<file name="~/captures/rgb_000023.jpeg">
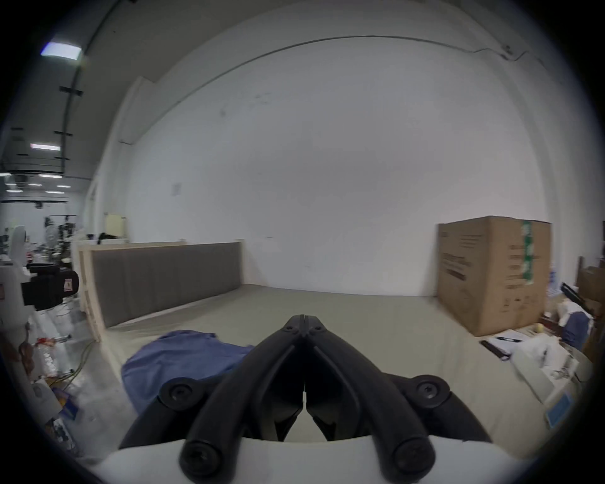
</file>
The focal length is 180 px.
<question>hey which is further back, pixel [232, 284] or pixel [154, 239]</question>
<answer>Pixel [154, 239].</answer>
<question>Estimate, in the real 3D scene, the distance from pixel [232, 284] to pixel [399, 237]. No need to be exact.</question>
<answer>1.3 m.</answer>
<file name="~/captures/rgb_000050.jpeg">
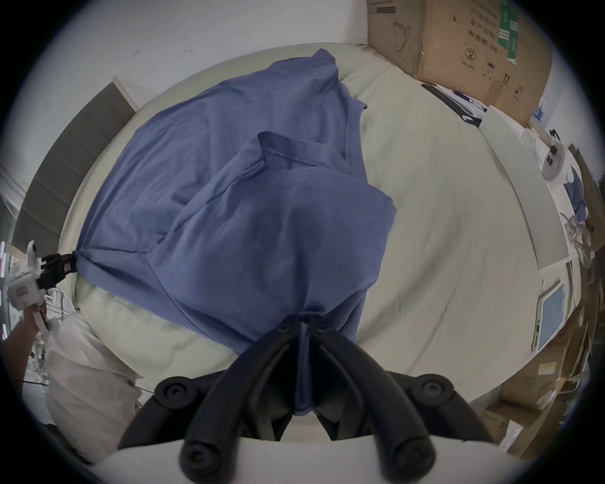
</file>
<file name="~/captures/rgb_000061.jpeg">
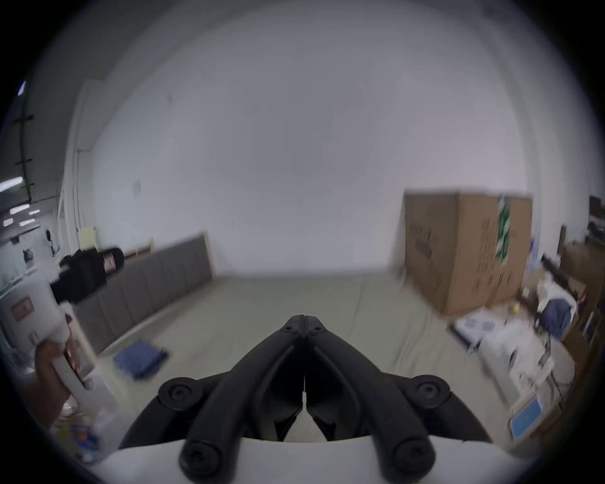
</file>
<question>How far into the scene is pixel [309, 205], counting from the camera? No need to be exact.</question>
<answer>1.2 m.</answer>
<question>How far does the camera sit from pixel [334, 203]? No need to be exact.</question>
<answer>1.1 m.</answer>
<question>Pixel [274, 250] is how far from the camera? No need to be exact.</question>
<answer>1.3 m.</answer>
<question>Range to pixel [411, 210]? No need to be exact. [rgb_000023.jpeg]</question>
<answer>1.1 m.</answer>
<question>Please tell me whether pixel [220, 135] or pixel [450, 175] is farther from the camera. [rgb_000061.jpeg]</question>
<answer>Pixel [220, 135].</answer>
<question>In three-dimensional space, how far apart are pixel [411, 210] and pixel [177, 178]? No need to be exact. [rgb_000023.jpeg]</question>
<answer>2.5 m.</answer>
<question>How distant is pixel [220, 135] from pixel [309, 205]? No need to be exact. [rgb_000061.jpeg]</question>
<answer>0.9 m.</answer>
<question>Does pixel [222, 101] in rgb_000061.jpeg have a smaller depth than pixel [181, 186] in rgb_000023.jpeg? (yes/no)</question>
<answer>Yes.</answer>
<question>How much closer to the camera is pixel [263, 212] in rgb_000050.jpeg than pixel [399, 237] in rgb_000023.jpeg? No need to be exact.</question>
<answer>1.0 m.</answer>
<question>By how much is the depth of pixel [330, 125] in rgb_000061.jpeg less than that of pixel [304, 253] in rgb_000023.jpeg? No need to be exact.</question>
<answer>0.3 m.</answer>
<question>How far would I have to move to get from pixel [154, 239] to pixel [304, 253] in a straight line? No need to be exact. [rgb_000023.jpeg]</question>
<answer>2.3 m.</answer>
